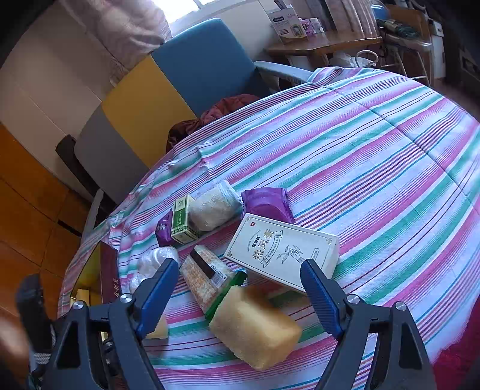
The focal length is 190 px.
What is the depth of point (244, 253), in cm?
16.6
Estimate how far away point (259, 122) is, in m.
0.356
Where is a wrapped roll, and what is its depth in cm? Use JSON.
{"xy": [214, 206], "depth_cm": 23.6}
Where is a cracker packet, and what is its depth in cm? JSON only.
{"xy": [204, 277], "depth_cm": 18.7}
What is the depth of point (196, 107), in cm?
75.4
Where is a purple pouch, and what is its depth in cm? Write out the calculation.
Location: (265, 204)
Edge pixels: (243, 205), (289, 205)
Span in the image = 289 - 243 = 46 px
Real span ≈ 5.4 cm
Depth = focal length · real span / span in the image = 190 · 5.4 / 46 = 22.3 cm
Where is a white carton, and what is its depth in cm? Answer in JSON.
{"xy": [283, 250], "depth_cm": 14.8}
